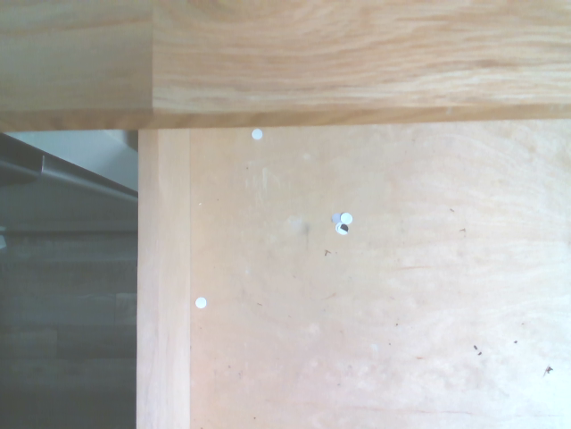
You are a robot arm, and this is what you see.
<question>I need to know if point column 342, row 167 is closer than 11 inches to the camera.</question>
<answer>nope</answer>
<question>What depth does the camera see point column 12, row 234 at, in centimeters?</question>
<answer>About 140.1 centimeters from the camera.</answer>
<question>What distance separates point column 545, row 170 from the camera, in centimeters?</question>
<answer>Approximately 39.7 centimeters.</answer>
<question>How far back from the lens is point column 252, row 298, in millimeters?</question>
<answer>Roughly 401 millimeters from the viewpoint.</answer>
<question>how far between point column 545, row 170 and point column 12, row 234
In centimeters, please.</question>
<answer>My estimate is 134.7 centimeters.</answer>
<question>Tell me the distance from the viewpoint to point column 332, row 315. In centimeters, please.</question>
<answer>Around 39.8 centimeters.</answer>
